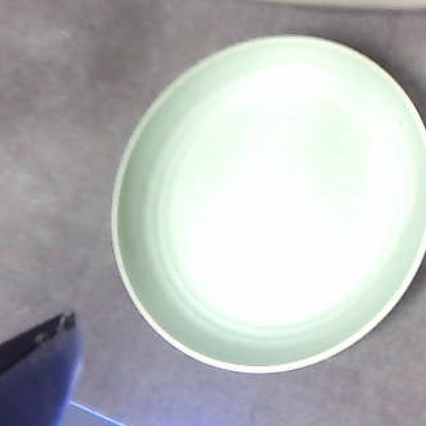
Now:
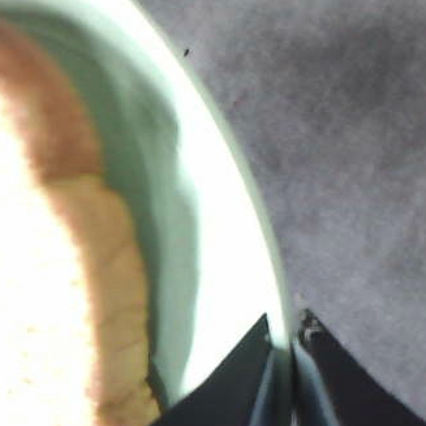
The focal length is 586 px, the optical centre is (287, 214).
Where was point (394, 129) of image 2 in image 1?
[106, 136]
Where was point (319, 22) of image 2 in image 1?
[54, 92]
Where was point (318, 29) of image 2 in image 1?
[54, 96]
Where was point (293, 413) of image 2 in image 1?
on the gripper
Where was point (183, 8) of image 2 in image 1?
out of view
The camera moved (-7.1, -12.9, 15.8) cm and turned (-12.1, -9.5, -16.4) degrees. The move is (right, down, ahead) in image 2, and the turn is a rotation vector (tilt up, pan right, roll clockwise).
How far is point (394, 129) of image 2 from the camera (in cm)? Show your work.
Match in image 1: (106, 136)
Lens distortion: small
Without the rotation = (106, 136) rotated by (12.1, 9.5, 16.4) degrees = (247, -26)
Disparity in y = -26 - 129 = -155 px
Pixels from centre = -26 - 214 = -240 px
Depth = (focal length * move down - pixels from centre * move ahead) / disparity = (586 * (-12.9) - (-240) * 15.8) / (-155) = (-7559.4 - (-3792)) / (-155) = -3767.4 / (-155) = 24.3 cm
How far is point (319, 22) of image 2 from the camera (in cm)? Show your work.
Match in image 1: (54, 92)
Lens distortion: small
Without the rotation = (54, 92) rotated by (12.1, 9.5, 16.4) degrees = (208, -86)
Disparity in x = 208 - 319 = -111 px
Pixels from centre = 208 - 287 = -79 px
Depth = (focal length * move right - pixels from centre * move ahead) / disparity = (586 * (-7.1) - (-79) * 15.8) / (-111) = (-4160.6 - (-1248.2)) / (-111) = -2912.4 / (-111) = 26.2 cm
